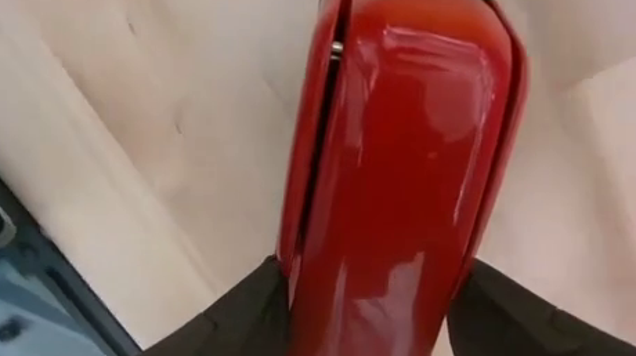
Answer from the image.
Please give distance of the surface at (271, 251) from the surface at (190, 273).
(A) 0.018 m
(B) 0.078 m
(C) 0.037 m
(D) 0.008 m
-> C
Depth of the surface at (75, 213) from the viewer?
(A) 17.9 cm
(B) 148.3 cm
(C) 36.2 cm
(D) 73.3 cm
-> A
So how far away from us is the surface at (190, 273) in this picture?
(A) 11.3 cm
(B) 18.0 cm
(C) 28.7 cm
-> B
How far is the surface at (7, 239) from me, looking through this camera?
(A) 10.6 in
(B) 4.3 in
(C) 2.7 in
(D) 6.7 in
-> D
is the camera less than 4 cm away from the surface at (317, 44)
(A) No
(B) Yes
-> A
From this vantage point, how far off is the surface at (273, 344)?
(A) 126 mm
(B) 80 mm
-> B
